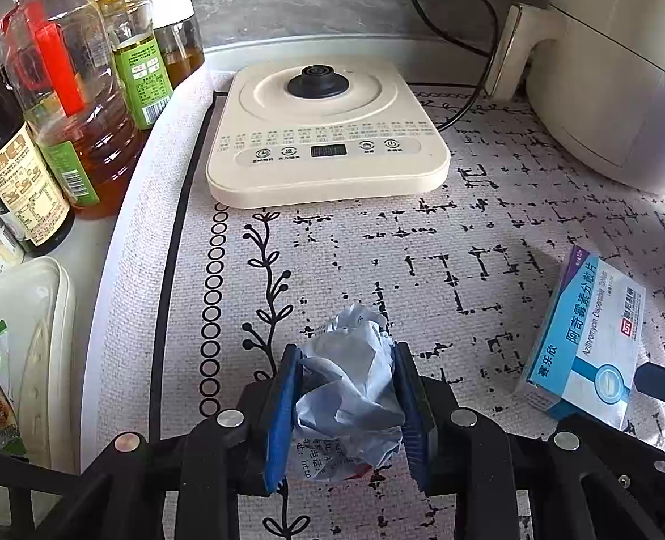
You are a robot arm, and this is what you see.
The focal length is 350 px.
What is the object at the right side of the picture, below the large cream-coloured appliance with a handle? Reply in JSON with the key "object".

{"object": "medicine box"}

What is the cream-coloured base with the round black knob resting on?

a white cloth with black patterns

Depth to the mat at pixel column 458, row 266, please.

Approx. 20.4 cm.

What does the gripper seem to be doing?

gripping a crumpled piece of paper

